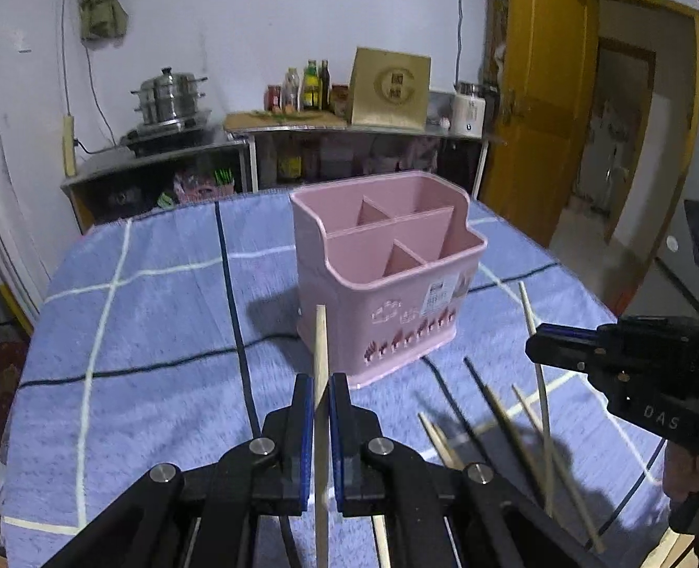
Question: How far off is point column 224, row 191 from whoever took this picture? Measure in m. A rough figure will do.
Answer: 1.08 m.

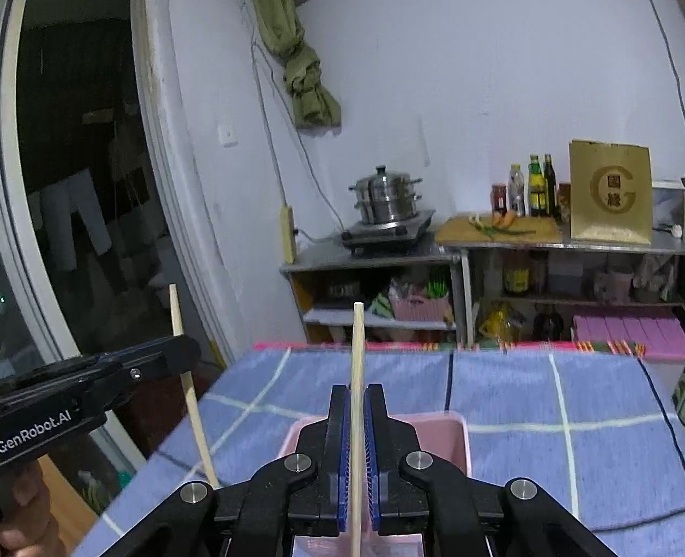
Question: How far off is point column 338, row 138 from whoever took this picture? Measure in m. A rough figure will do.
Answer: 1.60 m.

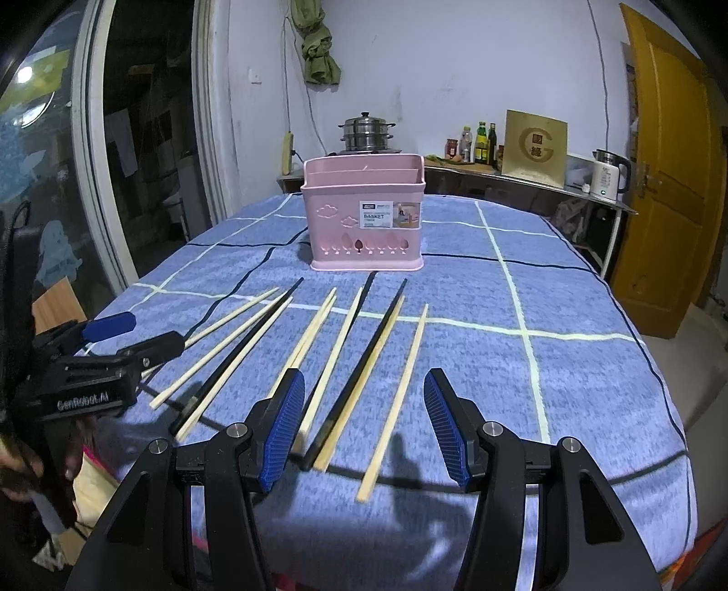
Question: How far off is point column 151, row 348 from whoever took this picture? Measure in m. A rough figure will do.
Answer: 0.14 m.

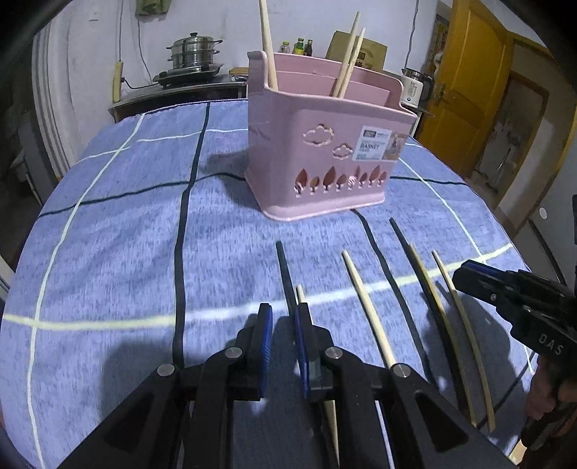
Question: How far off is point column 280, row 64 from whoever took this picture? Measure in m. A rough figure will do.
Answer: 0.16 m.

